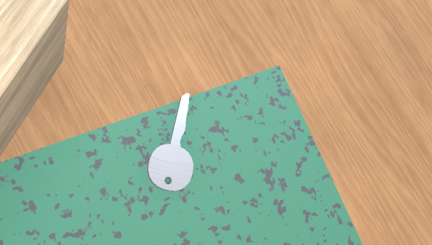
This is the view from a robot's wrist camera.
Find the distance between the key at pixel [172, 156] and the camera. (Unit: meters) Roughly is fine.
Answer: 0.25
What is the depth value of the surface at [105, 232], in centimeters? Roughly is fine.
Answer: 23
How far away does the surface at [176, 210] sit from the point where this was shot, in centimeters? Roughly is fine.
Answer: 25
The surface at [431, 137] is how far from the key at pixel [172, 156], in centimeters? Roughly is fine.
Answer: 18
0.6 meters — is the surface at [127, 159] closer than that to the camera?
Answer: Yes.
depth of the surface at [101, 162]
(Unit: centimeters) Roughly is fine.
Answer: 24
